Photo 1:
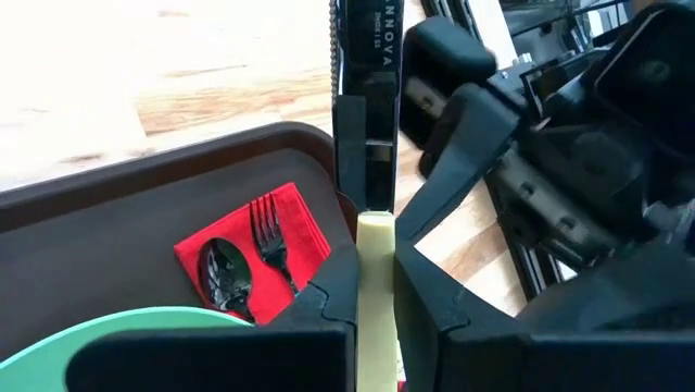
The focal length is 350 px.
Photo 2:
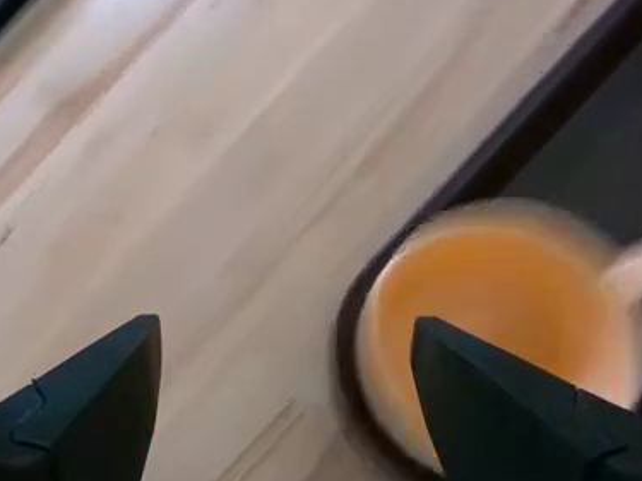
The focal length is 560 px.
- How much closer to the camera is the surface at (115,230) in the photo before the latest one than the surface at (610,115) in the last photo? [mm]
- 46 millimeters.
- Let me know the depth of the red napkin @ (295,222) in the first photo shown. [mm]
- 323 millimeters.
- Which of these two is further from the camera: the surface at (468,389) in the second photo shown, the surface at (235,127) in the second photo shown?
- The surface at (235,127) in the second photo shown.
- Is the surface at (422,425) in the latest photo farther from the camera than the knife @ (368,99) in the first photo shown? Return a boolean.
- True
